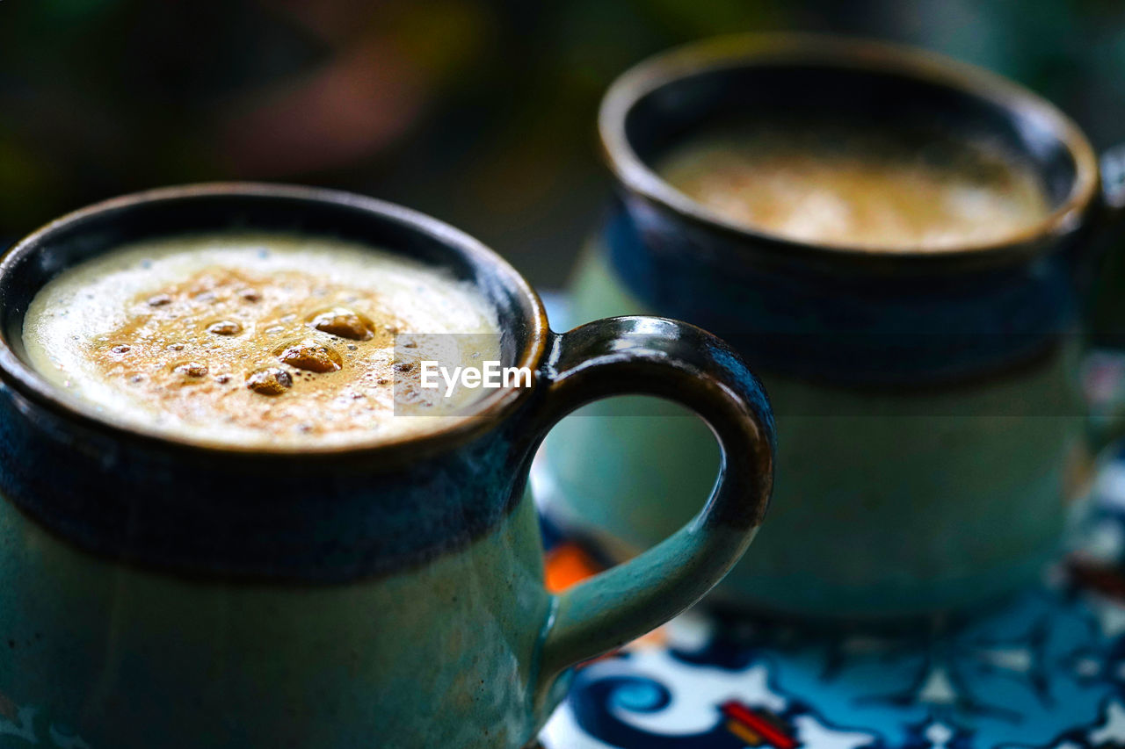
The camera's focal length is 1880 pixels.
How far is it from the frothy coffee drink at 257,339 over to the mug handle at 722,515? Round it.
7 centimetres
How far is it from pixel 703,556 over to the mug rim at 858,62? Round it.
17 centimetres
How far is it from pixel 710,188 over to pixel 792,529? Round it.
8 centimetres
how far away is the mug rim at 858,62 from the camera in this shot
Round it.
40 centimetres
